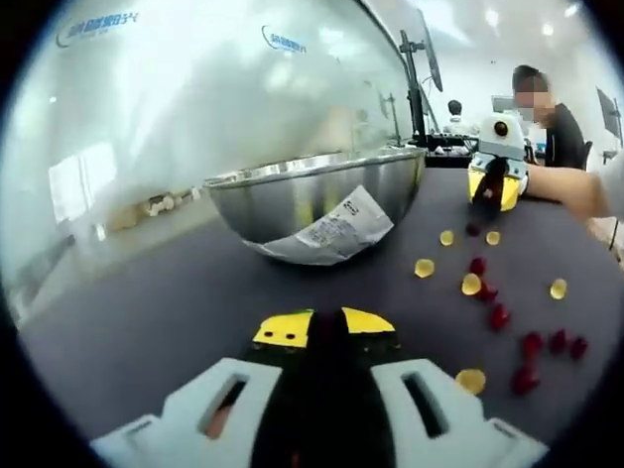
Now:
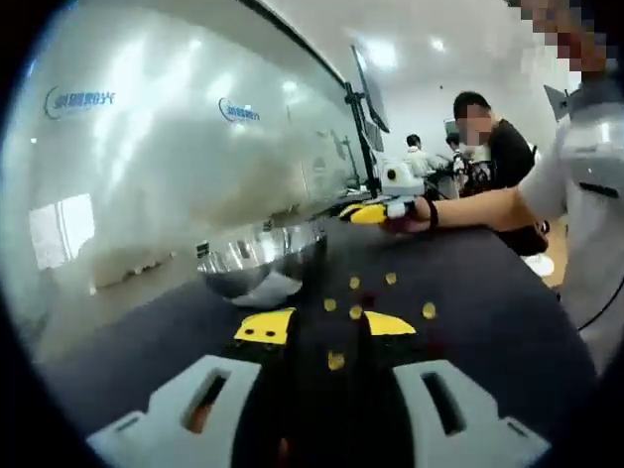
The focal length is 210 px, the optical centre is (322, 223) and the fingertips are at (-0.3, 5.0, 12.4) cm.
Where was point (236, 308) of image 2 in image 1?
[266, 263]
